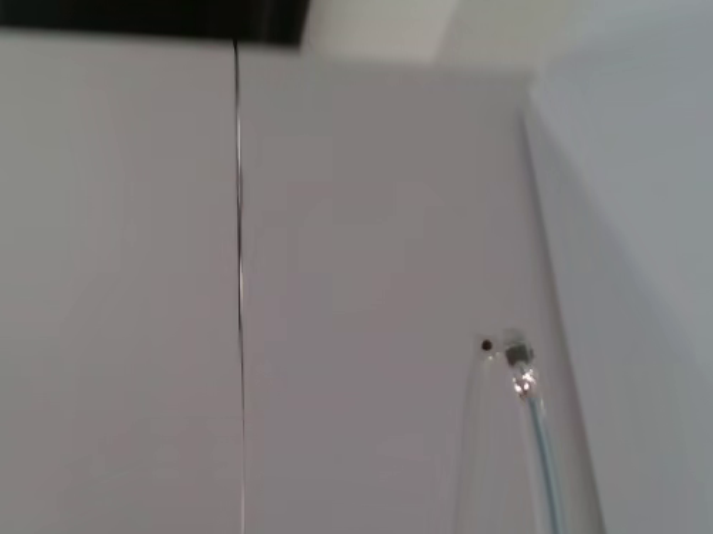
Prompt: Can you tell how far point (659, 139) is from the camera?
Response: 28.5 inches

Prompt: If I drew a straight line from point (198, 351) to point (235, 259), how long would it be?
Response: 4.0 inches

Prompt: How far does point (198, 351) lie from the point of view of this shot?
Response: 32.5 inches

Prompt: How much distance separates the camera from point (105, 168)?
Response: 34.9 inches

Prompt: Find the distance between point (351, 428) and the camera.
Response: 32.1 inches

